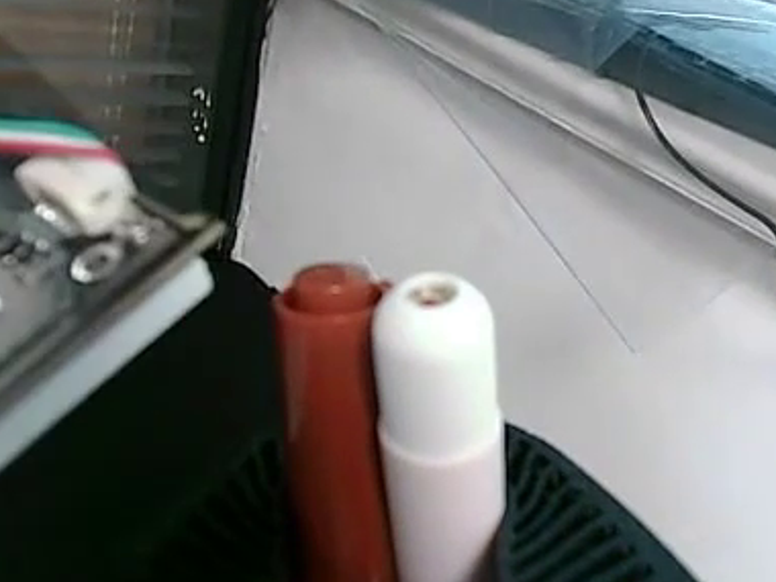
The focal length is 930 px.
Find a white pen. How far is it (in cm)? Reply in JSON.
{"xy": [444, 487], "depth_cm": 10.3}
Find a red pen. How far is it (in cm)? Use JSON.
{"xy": [335, 466], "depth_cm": 10.5}
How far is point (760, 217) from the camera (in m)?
0.446
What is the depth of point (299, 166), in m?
0.708
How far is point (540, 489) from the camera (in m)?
0.111
